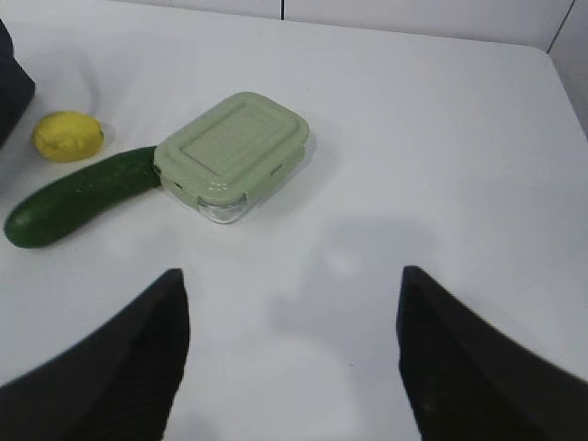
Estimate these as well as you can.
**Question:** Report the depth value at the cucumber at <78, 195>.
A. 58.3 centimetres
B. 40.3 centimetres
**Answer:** B. 40.3 centimetres

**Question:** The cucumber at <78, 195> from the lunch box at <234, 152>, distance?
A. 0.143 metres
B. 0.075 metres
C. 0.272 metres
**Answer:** A. 0.143 metres

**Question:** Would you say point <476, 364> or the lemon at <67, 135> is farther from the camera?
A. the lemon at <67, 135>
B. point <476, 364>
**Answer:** A. the lemon at <67, 135>

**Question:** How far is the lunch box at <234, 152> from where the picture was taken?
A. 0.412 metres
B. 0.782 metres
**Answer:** A. 0.412 metres

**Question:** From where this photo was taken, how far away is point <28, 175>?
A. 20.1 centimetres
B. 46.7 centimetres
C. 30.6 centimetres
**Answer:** B. 46.7 centimetres

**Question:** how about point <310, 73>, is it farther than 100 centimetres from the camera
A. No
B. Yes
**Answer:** A. No

